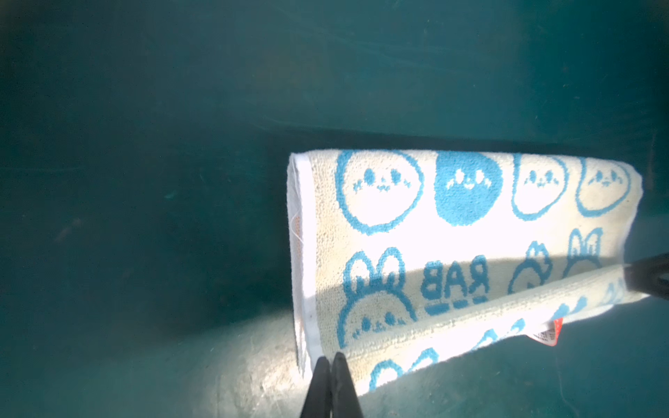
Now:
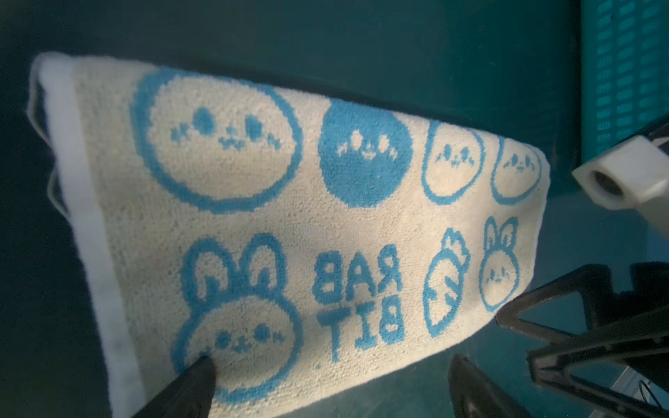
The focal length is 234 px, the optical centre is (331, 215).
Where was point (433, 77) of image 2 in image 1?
[520, 113]
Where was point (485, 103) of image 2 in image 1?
[570, 130]
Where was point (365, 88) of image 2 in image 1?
[460, 130]
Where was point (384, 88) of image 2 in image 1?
[476, 128]
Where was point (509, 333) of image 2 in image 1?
[595, 353]
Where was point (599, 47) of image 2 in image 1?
out of view
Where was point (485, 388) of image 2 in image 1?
on the gripper
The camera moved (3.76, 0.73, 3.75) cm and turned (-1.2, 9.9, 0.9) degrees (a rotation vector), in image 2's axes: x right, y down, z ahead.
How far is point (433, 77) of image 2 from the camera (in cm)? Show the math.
Match in image 1: (520, 113)
Lens distortion: small, but non-square pixels can throw off triangulation
Depth by eye ≈ 14.4 cm
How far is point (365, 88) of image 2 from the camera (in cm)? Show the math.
Match in image 1: (460, 130)
Lens distortion: small, but non-square pixels can throw off triangulation
Depth by eye ≈ 12.4 cm
